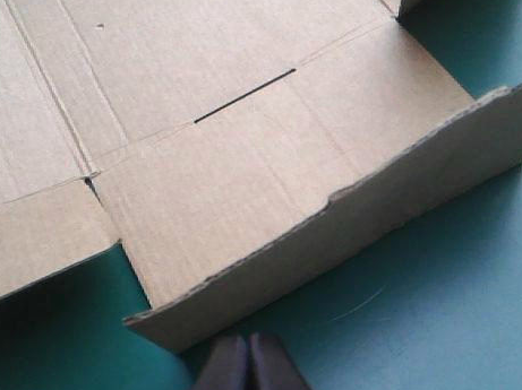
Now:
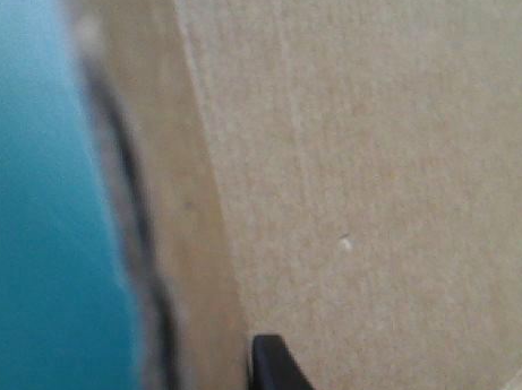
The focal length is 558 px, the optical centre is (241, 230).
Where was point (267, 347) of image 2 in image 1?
on the gripper
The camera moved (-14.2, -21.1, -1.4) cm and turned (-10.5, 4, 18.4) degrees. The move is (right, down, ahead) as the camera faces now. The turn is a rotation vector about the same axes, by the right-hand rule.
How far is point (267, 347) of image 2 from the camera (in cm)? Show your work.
Same point in image 1: it moves with the camera, so can't triangulate
Estimated depth: about 10.9 cm
